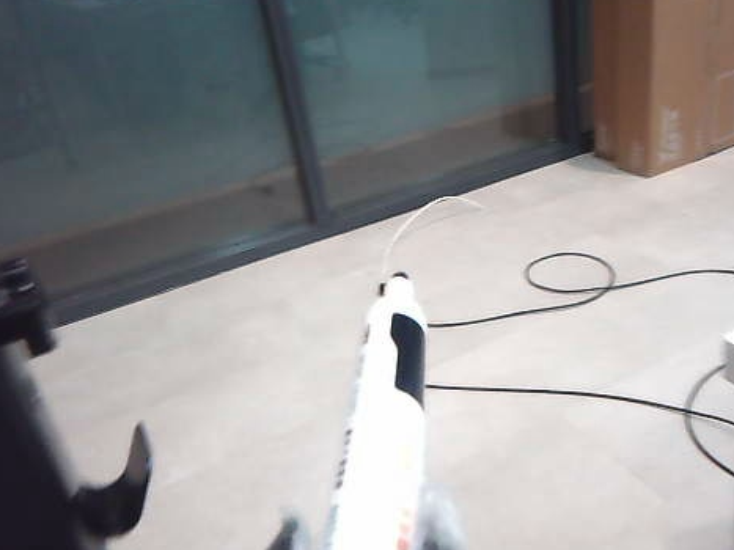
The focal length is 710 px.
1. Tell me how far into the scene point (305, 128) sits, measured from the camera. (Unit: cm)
226.1 centimeters
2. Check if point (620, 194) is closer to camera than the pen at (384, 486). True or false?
false
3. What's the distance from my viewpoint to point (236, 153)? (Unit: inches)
87.6 inches
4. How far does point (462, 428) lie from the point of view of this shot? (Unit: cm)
143.5 centimeters
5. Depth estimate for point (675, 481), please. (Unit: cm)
120.4 centimeters
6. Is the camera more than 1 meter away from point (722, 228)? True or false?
true
